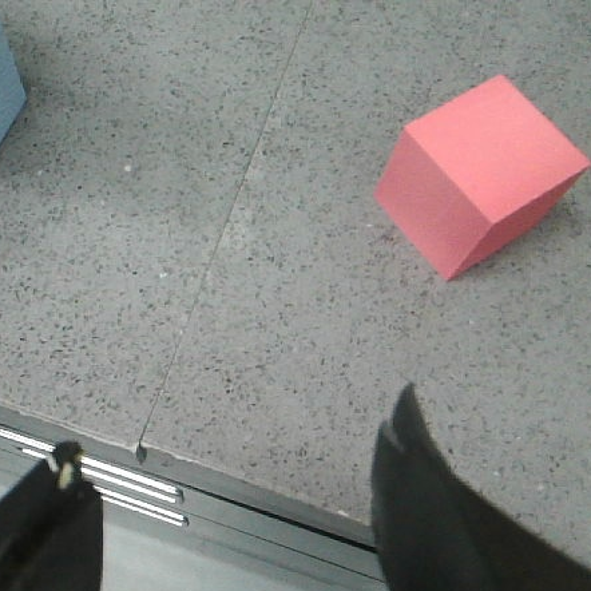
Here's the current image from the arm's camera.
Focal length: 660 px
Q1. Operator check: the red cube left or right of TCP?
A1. right

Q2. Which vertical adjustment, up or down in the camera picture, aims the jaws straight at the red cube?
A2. up

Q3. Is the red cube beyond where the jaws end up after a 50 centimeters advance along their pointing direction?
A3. no

